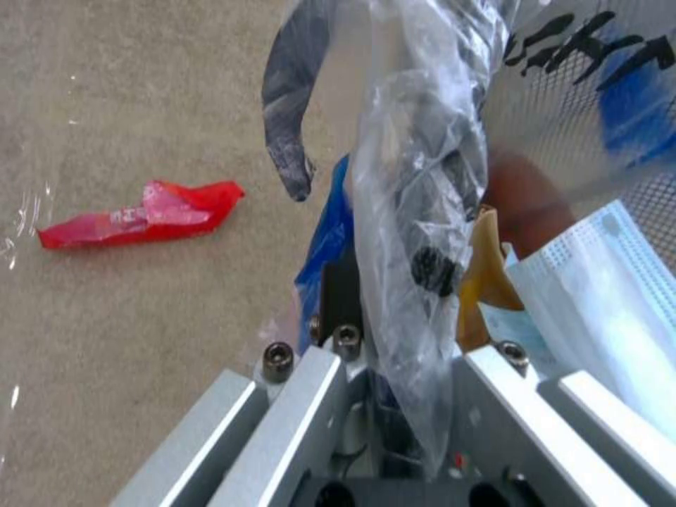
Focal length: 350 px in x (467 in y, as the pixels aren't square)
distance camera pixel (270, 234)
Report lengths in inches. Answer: 20.7 in
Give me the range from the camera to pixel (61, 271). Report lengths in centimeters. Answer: 40.6 cm
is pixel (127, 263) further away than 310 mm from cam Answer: yes
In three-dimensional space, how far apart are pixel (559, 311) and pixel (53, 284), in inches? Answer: 19.6 in
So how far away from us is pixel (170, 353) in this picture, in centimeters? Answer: 41.6 cm
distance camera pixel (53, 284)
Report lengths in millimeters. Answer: 398 mm
